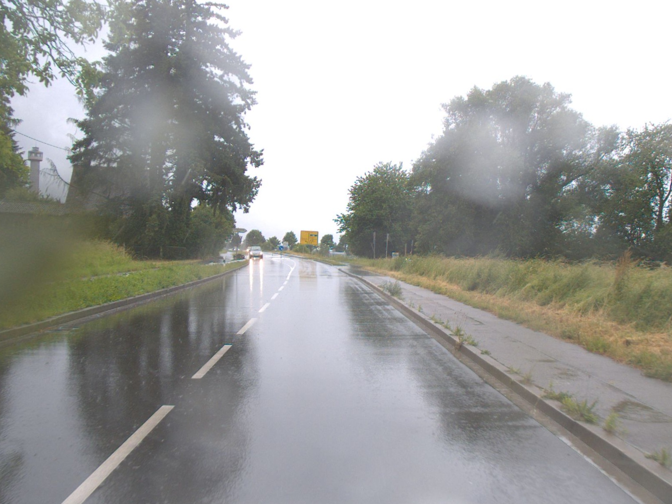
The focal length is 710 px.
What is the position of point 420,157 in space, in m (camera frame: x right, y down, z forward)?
(8.68, -9.31, 72.68)

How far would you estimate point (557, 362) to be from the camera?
9426 millimetres

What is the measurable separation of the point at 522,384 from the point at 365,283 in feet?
79.8

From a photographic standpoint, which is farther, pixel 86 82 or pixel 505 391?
pixel 86 82

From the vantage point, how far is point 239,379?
843cm

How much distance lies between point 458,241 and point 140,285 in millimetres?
55820

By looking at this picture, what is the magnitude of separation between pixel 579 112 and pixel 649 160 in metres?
7.86

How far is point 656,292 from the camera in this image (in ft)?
40.7

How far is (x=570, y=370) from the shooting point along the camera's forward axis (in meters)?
8.92

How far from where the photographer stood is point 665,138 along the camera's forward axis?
69.2 metres

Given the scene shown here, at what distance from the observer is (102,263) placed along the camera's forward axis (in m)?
32.0

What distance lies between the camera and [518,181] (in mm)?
70002

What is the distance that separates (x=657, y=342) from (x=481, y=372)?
9.08 ft

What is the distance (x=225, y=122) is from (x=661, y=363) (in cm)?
5121

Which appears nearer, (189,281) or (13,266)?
(13,266)

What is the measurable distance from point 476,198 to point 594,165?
11267 millimetres

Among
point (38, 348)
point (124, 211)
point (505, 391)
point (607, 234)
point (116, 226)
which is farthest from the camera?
point (607, 234)

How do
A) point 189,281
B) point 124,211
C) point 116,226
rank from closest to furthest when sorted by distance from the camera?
point 189,281
point 124,211
point 116,226

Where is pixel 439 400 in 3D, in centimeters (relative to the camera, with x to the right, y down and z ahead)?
(110, 150, 750)

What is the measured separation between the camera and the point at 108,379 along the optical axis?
27.2 ft

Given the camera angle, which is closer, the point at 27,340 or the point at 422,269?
the point at 27,340

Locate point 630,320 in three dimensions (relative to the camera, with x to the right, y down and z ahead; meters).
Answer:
(5.20, 1.16, 12.45)

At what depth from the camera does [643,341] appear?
1059 centimetres
